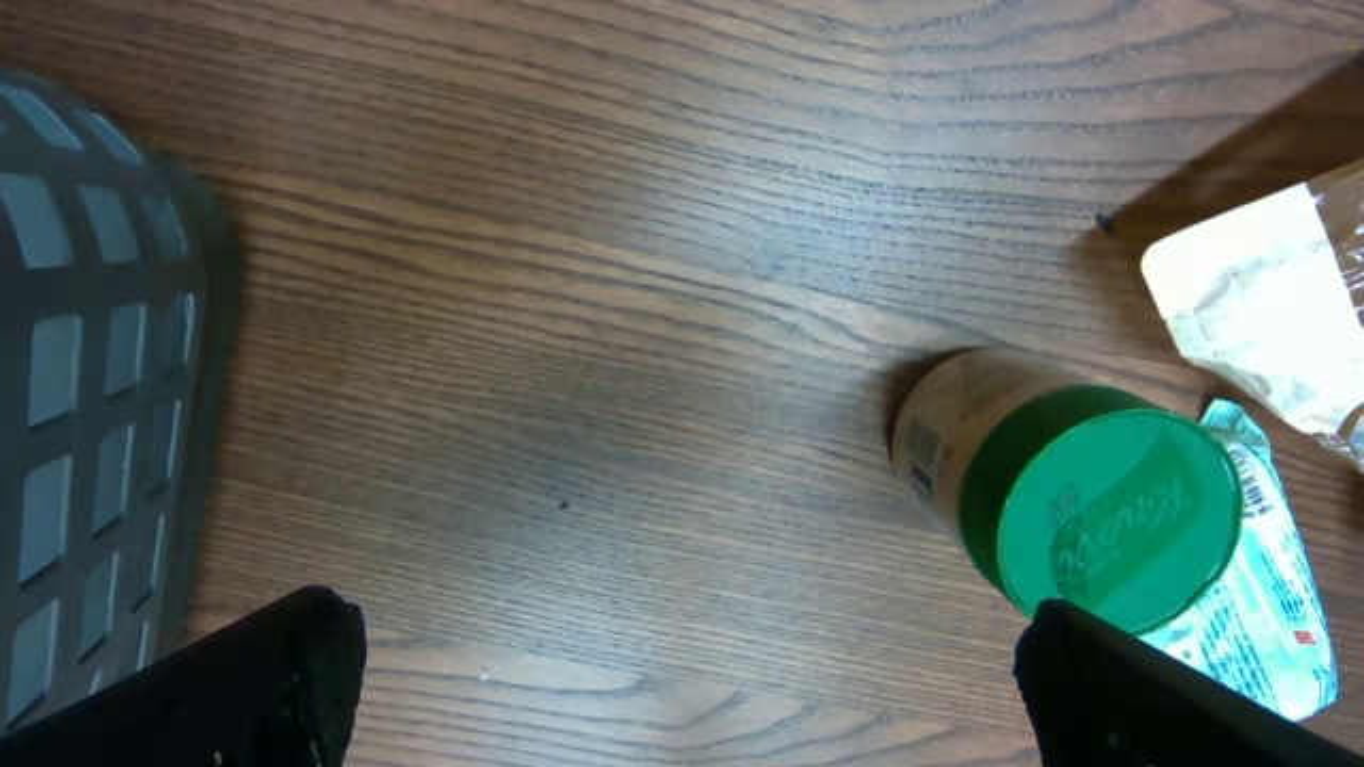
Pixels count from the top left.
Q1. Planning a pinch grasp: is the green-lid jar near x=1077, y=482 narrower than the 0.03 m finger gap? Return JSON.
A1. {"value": false}

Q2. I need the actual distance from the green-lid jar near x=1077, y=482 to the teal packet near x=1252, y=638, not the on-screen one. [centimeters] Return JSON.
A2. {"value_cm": 14.5}

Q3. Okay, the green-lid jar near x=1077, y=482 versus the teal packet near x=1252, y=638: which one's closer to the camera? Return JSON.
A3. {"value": "green-lid jar"}

